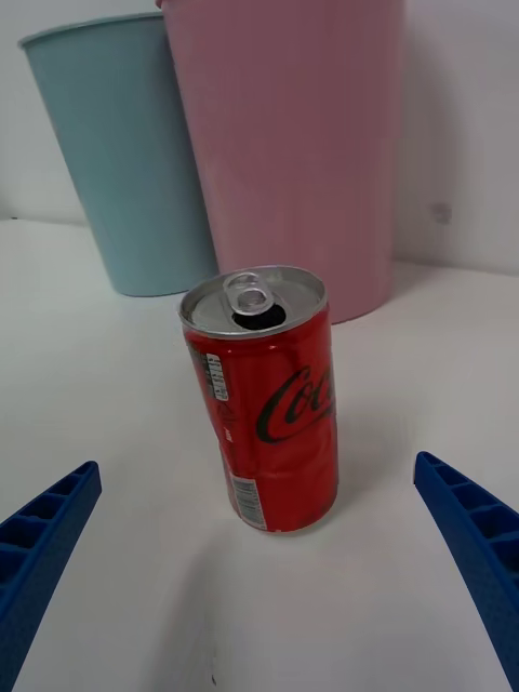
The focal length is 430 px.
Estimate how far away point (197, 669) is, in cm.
14.5
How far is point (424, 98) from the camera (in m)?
0.331
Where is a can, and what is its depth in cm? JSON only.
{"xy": [266, 399], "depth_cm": 14.3}
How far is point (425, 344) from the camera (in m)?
0.291
